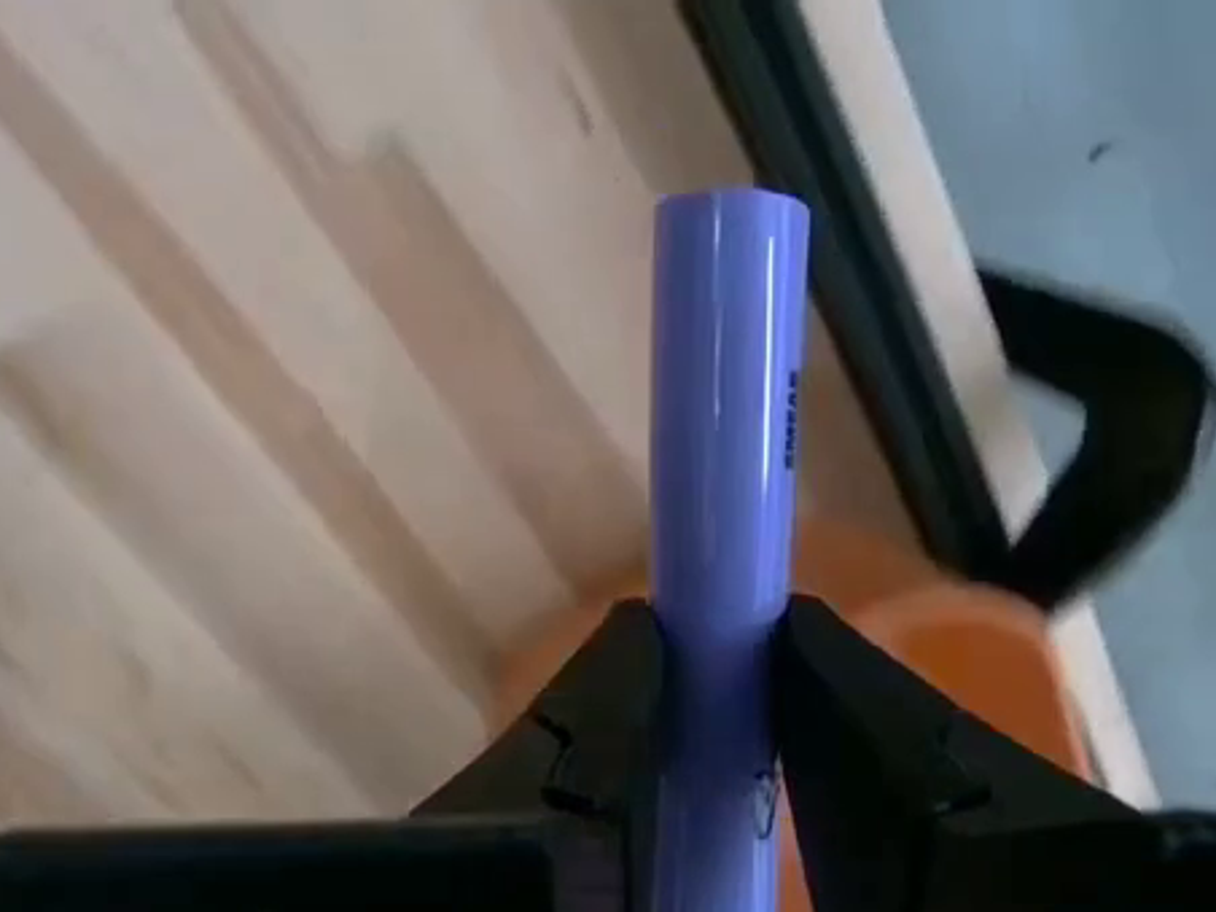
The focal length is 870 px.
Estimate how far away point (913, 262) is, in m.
0.22
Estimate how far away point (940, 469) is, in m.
0.25
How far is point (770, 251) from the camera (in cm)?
9.4
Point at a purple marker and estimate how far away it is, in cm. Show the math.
Pixel: (730, 404)
Endpoints: (652, 577), (789, 579)
Apparent size = sqrt((789 - 652)^2 + (579 - 577)^2) = 137 px
Actual size: about 1.6 cm
Distance = focal length * actual size / apparent size = 870 * 1.6 / 137 = 10.2 cm
